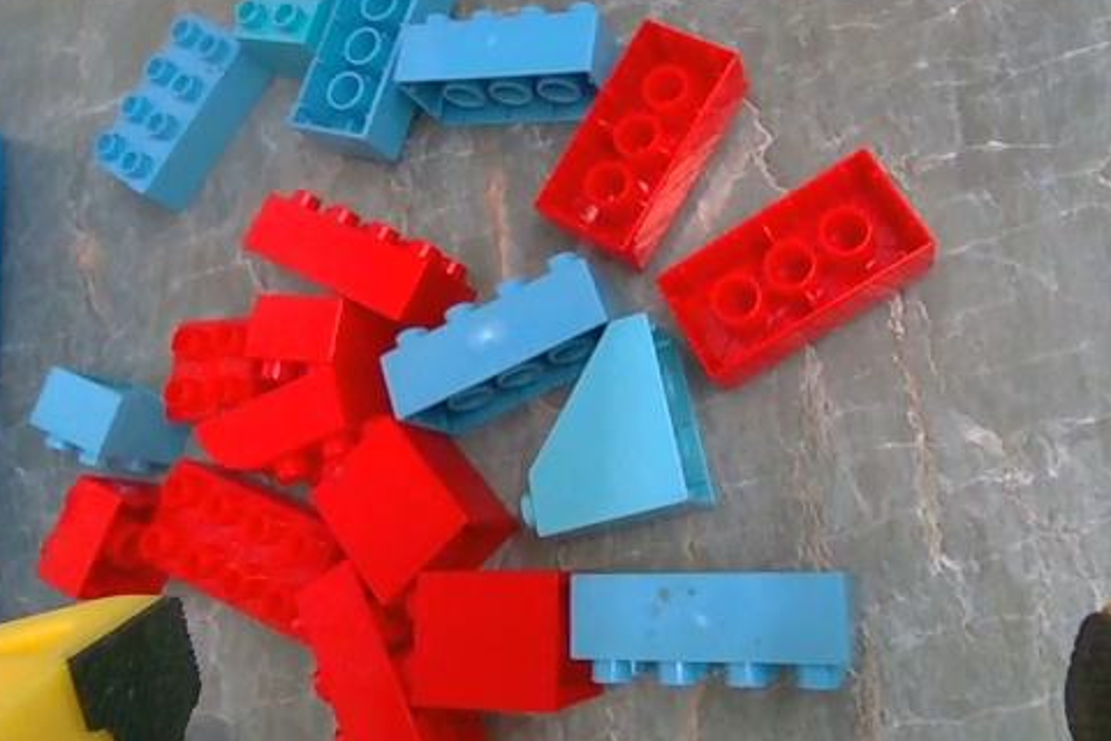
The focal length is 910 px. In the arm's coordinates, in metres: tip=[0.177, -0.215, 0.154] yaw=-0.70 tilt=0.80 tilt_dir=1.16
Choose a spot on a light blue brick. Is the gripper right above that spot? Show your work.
Light blue brick: at (686, 626)
Where the gripper would land: (787, 611)
Gap right in the image ≈ -0.023 m
Gap up in the image ≈ -0.004 m
Image right, in the arm's axes = (cos(yaw), sin(yaw)) = (cos(-0.70), sin(-0.70)) = (0.765, -0.644)
Image up, in the arm's axes = (-sin(yaw), cos(yaw)) = (0.644, 0.765)
Move = gap right × image right + gap up × image up = -0.023 × (0.765, -0.644) + (-0.004) × (0.644, 0.765) = (-0.020, 0.012) m
New position = tip + move = (0.177, -0.215) + (-0.020, 0.012) = (0.157, -0.203) m
Distance to move = √((-0.020)² + 0.012²) = 0.023 m
Lined up (within 0.02 m)? 0.023 ≥ 0.02, so no
